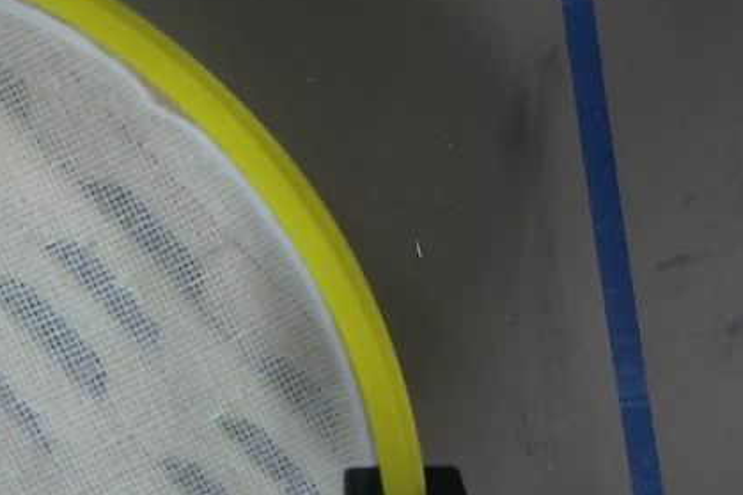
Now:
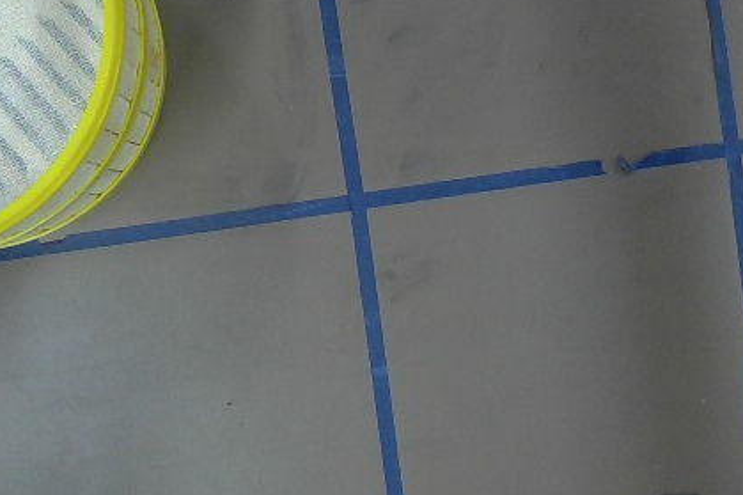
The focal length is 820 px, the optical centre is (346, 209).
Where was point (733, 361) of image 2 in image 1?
out of view
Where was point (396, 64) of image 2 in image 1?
[741, 379]
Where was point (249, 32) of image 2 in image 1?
[471, 330]
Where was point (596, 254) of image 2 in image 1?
out of view
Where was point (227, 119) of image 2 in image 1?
hidden
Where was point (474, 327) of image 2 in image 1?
out of view
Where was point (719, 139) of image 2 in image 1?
out of view
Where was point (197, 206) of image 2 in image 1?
out of view
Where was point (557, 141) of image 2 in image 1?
out of view
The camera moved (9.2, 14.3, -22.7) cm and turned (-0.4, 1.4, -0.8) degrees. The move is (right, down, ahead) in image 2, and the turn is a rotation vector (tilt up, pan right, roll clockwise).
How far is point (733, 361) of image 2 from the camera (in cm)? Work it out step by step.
Match in image 1: out of view, so can't triangulate
Estimated depth: about 51.5 cm
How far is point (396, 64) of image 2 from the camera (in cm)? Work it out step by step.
Match in image 1: (741, 379)
Lens distortion: small
With the camera's turn undone = (741, 379) rotated by (0.4, -1.4, 0.8) degrees = (714, 376)
Shift in x = 714 - 396 = 318 px
Pixels from centre = 714 - 346 = 368 px
Depth = (focal length * move right - pixels from centre * move ahead) / shift = (820 * 9.2 - 368 * (-22.7)) / 318 = (7544 - (-8353.6)) / 318 = 15897.6 / 318 = 50.0 cm
